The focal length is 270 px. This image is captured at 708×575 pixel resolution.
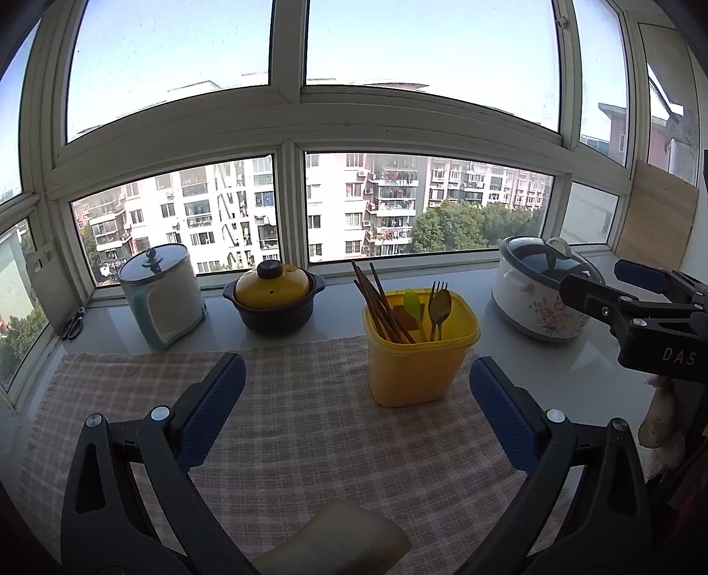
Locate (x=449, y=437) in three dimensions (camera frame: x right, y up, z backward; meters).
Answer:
(0.131, -0.220, -0.318)

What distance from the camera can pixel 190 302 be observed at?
479mm

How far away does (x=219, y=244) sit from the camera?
0.616m

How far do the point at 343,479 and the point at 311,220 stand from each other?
0.548 meters

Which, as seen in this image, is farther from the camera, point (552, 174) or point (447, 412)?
point (552, 174)

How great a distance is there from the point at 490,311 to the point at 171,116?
822 millimetres

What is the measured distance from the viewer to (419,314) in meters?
0.378

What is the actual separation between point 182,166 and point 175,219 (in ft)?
0.458

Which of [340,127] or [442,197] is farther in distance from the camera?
[442,197]

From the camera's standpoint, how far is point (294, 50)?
388mm

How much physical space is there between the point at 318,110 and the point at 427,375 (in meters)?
0.500

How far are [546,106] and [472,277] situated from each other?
66.0 centimetres

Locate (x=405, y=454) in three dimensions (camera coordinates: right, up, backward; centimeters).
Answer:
(6.5, -22.9, -30.0)

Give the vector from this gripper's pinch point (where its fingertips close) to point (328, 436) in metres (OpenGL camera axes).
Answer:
(-0.036, -0.178, -0.194)

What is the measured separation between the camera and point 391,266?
0.721 metres

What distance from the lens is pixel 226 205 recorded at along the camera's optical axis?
572mm

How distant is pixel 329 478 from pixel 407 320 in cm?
25.5

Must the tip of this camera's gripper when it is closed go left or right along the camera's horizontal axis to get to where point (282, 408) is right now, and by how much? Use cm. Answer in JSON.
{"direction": "left", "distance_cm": 10.6}

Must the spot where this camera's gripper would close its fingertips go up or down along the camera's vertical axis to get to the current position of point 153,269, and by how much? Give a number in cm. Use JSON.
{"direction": "up", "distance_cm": 5.4}

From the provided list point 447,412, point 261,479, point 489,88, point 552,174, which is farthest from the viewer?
point 552,174

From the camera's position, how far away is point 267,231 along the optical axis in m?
0.632

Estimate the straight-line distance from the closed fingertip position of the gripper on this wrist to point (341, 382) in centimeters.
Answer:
30.8

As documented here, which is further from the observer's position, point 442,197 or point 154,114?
point 442,197

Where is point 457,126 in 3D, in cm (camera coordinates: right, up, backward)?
(23.7, 35.2, -52.7)

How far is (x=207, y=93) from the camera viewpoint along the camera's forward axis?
0.397 m

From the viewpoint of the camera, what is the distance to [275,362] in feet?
1.444

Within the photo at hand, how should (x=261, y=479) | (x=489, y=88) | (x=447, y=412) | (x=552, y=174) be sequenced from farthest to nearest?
(x=552, y=174) > (x=489, y=88) > (x=447, y=412) > (x=261, y=479)
